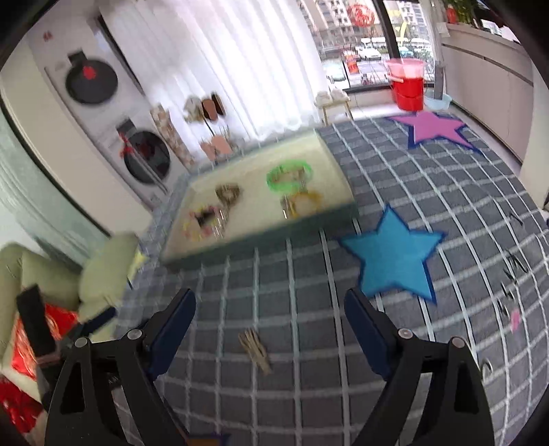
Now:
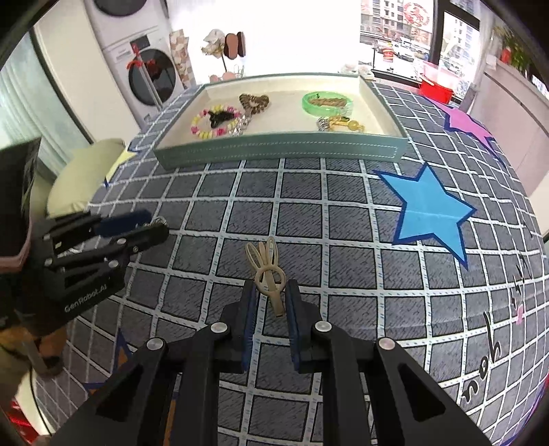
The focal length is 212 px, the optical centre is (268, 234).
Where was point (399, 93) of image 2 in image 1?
[359, 127]
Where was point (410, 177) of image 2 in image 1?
[370, 231]
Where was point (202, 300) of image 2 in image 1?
[216, 373]
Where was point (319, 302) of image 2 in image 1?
[294, 366]
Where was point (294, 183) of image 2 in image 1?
[267, 269]
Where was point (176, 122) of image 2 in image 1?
[173, 229]
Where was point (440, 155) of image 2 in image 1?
[403, 186]
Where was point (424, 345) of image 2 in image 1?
hidden
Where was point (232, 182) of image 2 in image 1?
[223, 282]
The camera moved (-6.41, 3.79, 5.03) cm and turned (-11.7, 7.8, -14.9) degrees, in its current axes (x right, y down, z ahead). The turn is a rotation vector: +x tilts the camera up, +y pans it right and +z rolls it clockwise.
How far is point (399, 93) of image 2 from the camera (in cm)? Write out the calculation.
Match in image 1: (359, 127)
Lens distortion: too large to triangulate
Estimated depth ≈ 29.0 cm
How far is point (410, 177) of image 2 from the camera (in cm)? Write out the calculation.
Match in image 1: (370, 231)
Lens distortion: too large to triangulate
Estimated depth ≈ 18.3 cm
